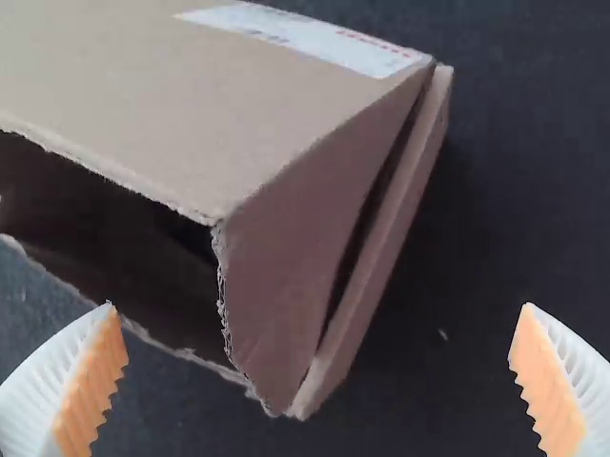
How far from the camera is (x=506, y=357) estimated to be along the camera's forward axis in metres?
0.240

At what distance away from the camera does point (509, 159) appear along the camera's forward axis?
24.2cm

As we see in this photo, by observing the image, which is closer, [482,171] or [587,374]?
[587,374]

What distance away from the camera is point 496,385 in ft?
0.785

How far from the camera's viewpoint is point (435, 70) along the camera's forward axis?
0.163 meters

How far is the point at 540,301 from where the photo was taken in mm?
236

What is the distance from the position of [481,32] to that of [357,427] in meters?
0.217

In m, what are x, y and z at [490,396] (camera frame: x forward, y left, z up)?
(0.239, -0.089, -0.079)

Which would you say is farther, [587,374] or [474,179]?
[474,179]

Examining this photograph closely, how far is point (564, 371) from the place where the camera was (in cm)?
10.2

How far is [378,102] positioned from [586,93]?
0.170 meters

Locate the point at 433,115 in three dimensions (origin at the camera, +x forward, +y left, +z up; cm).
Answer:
(16.2, -3.9, 4.0)

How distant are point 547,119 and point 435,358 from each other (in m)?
0.135

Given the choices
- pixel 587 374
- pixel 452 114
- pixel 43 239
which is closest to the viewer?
pixel 587 374

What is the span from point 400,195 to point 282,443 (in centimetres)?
16.3

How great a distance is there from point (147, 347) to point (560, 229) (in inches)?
9.21

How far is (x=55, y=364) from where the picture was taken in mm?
102

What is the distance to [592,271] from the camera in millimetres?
230

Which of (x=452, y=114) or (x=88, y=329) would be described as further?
(x=452, y=114)

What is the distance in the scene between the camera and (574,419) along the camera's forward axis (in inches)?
3.53

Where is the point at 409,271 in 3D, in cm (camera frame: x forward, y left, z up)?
(25.2, -4.7, -1.5)

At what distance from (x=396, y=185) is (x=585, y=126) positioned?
140 mm

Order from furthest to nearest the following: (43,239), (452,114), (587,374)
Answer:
(452,114) → (43,239) → (587,374)
